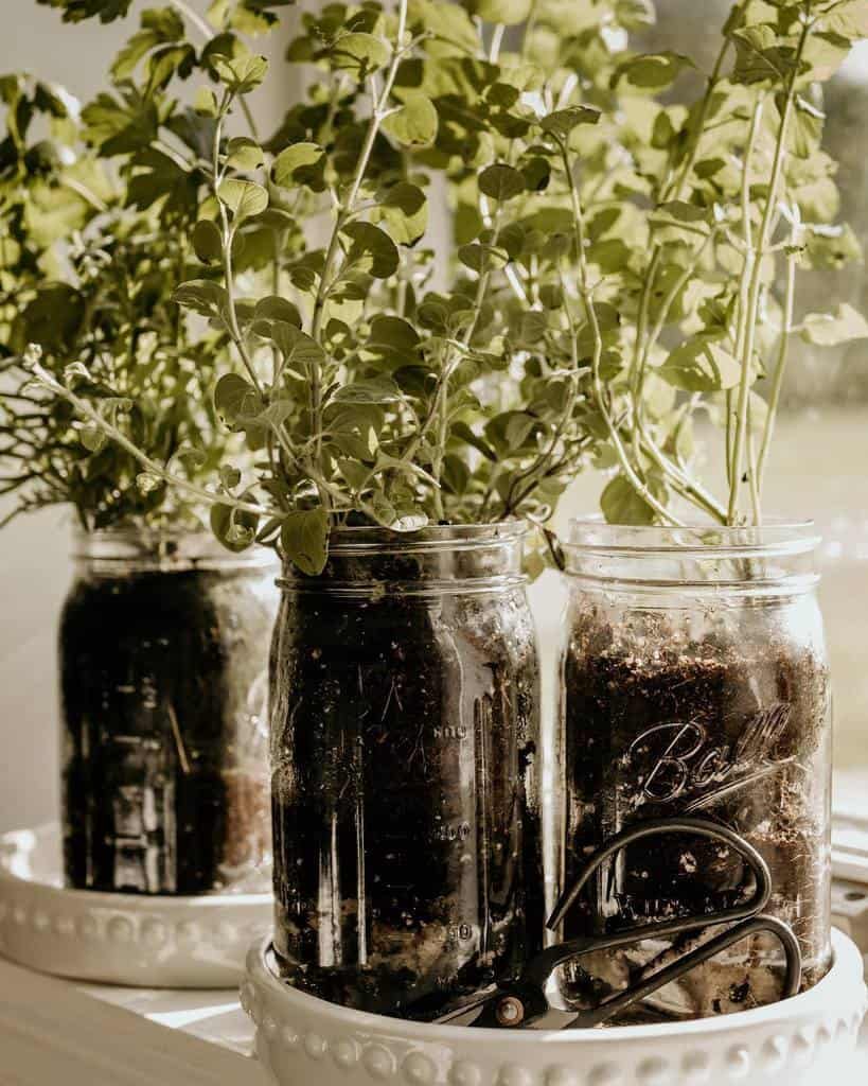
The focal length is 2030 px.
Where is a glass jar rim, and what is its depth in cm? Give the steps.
Pixel: (693, 539)
Edges: (567, 539), (821, 539)
Apparent size = 821 − 567 = 254 px
Physical size ≈ 8.7 cm
Depth = focal length × physical size / apparent size = 2030 × 8.7 / 254 = 69.5 cm
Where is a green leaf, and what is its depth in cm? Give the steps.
Pixel: (701, 367)
Edges: (660, 366), (740, 369)
Apparent size = √((740 − 660)² + (369 − 366)²) = 80 px
Physical size ≈ 2.9 cm
Depth = focal length × physical size / apparent size = 2030 × 2.9 / 80 = 73.6 cm
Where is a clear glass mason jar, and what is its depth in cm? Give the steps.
Pixel: (697, 748)
Edges: (689, 530), (702, 1016)
Apparent size = √((702 − 689)² + (1016 − 530)²) = 486 px
Physical size ≈ 16.4 cm
Depth = focal length × physical size / apparent size = 2030 × 16.4 / 486 = 68.5 cm
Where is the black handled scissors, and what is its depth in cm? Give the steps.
Pixel: (545, 964)
Edges: (441, 1023), (769, 879)
Apparent size = √((769 − 441)² + (1023 − 879)²) = 358 px
Physical size ≈ 11.9 cm
Depth = focal length × physical size / apparent size = 2030 × 11.9 / 358 = 67.5 cm
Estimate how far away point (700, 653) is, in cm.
67.7
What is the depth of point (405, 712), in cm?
68.6
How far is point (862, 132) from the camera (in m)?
0.96
